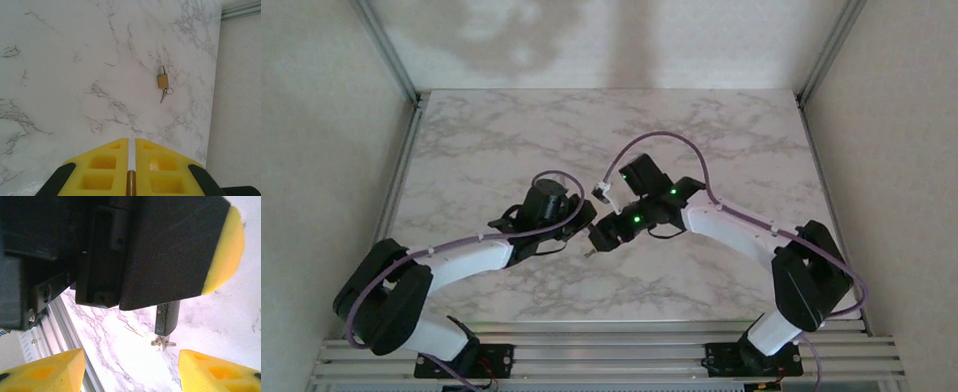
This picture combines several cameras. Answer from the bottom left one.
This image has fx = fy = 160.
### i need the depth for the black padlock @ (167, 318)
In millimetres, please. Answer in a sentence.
The distance between the lens and the black padlock @ (167, 318) is 96 mm.

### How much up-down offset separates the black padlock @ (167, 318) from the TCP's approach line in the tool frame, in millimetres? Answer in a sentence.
In the wrist view, the vertical jog that puts the tool tip in line with the black padlock @ (167, 318) is 19 mm up.

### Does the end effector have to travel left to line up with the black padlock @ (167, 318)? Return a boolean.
False

